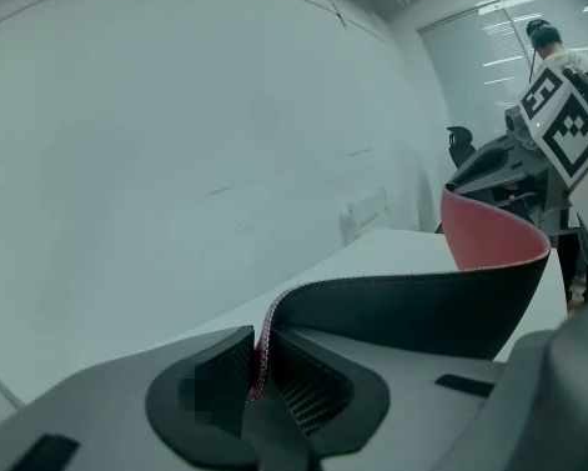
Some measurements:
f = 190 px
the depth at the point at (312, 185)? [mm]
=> The camera is 773 mm from the point at (312, 185).
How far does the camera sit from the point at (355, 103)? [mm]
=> About 937 mm.
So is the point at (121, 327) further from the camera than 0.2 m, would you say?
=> yes
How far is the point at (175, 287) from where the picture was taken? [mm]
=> Looks like 473 mm.
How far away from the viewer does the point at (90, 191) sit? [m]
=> I'd estimate 0.310 m.
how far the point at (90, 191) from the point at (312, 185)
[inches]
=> Approximately 30.0 in.
